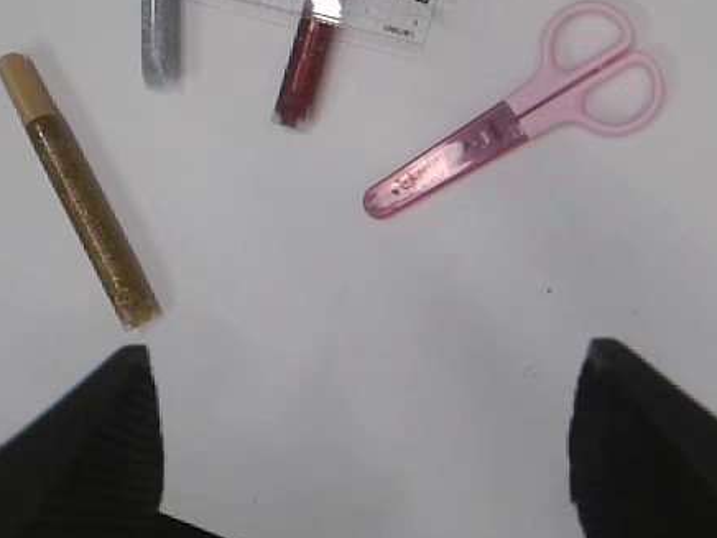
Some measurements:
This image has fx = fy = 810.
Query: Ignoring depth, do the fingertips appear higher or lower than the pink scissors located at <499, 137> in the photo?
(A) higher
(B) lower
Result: B
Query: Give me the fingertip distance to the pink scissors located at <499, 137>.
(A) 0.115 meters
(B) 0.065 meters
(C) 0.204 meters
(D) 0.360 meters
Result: C
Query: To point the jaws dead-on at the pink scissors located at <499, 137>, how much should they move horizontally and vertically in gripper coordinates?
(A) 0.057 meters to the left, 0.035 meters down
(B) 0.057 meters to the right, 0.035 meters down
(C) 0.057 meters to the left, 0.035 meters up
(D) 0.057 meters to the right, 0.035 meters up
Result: B
